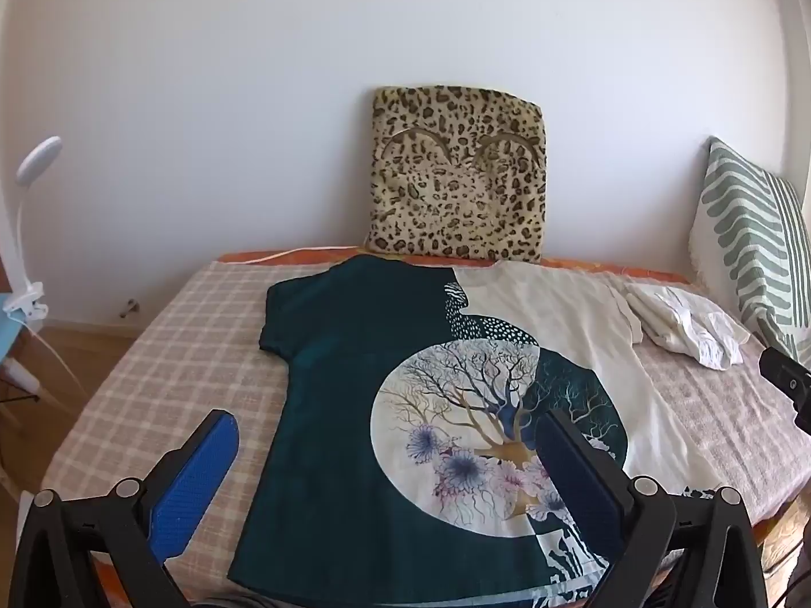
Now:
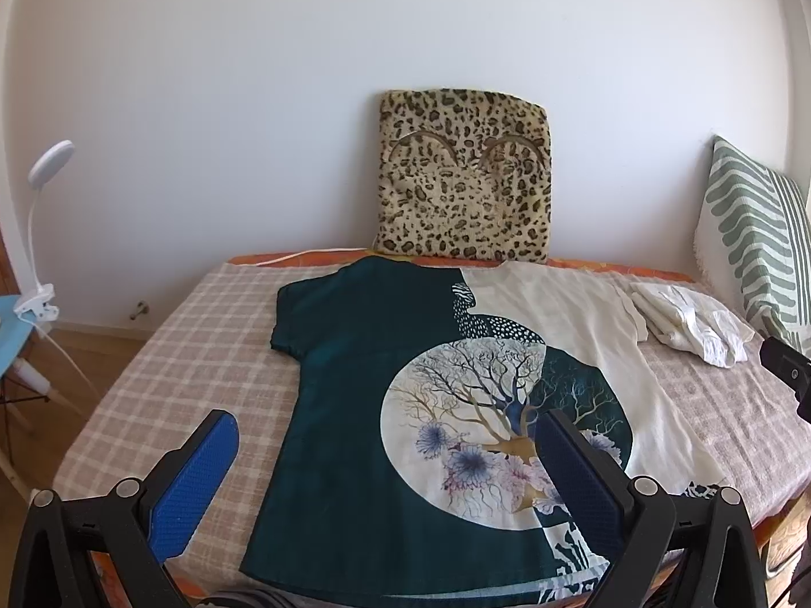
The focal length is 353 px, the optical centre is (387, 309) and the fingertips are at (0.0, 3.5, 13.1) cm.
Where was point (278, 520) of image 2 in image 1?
[265, 526]
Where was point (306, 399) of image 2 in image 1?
[294, 401]
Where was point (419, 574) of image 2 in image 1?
[408, 583]
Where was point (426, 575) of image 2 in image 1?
[415, 583]
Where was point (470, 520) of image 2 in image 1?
[462, 527]
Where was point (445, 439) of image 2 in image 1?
[436, 443]
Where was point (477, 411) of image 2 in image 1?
[470, 414]
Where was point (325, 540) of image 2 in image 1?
[313, 547]
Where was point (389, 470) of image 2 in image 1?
[377, 476]
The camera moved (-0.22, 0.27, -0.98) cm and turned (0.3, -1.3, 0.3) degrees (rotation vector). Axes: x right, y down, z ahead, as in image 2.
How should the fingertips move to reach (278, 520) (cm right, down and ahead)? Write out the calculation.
In image 1: (265, 526)
Lens distortion: too large to triangulate
Depth by eye ≈ 25.3 cm
Right of the camera ≈ -9.3 cm
Down from the camera ≈ 18.1 cm
From the fingertips = (right, down, depth) - fingertips = (-9.3, 18.1, 25.3) - (0.0, 3.5, 13.1) = (-9.3, 14.6, 12.2) cm
Would closing now pinch that exact spot? no
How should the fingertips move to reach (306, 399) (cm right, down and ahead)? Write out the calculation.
In image 1: (294, 401)
Lens distortion: small
Without the rotation = (294, 401) rotated by (-0.3, 1.3, -0.3) degrees = (303, 403)
Shift in y = 403 - 399 = 4 px, too small to triangulate
Depth by eye ≈ 37.6 cm
Right of the camera ≈ -8.9 cm
Down from the camera ≈ 10.0 cm
From the fingertips = (right, down, depth) - fingertips = (-8.9, 10.0, 37.6) - (0.0, 3.5, 13.1) = (-8.9, 6.5, 24.5) cm
Would closing now pinch that exact spot? no
